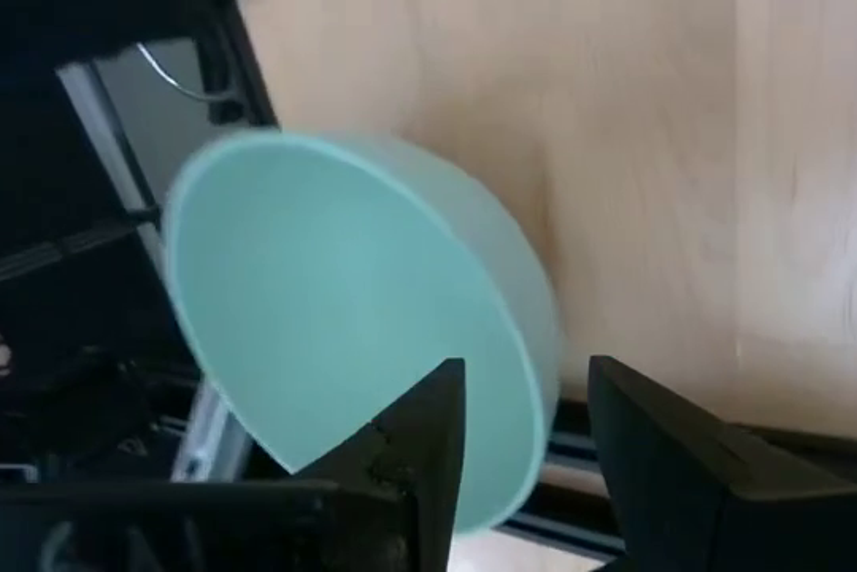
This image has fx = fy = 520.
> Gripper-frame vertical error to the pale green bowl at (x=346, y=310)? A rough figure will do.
down 0.03 meters
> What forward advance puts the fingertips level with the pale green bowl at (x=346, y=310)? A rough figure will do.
0.11 meters
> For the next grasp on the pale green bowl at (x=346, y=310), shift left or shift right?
left
